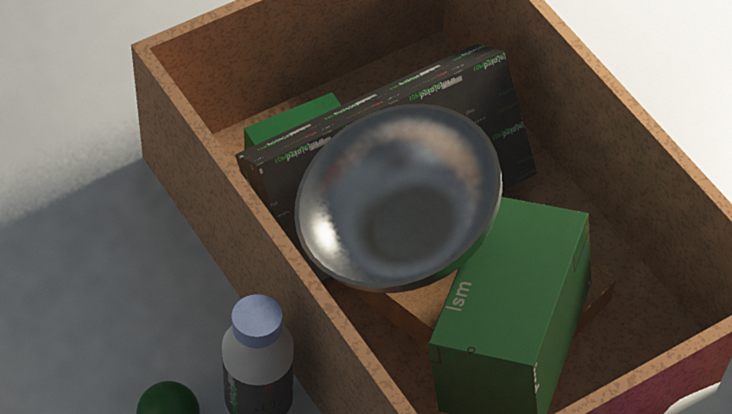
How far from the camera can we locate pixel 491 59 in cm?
119.2

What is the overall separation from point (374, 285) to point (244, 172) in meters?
0.142

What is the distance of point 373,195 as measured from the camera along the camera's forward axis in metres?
1.147

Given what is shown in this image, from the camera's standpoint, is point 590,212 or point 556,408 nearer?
point 556,408

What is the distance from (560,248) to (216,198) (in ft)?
0.738

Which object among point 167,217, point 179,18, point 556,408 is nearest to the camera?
point 556,408

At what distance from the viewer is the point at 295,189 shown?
3.756 feet

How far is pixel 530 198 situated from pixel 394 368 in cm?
17.2

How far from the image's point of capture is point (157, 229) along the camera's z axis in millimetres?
1220

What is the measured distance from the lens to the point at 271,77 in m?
1.259

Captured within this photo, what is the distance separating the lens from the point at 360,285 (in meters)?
1.069

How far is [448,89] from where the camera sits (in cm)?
118.1

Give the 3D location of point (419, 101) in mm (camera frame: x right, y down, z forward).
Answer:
(35, -70, 1173)

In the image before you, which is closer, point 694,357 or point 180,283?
point 694,357

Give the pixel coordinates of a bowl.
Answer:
(399,198)

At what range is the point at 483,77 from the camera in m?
1.192

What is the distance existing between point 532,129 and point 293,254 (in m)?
0.281

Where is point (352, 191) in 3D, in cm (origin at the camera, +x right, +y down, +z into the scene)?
(-0.9, -1.0, 114.6)
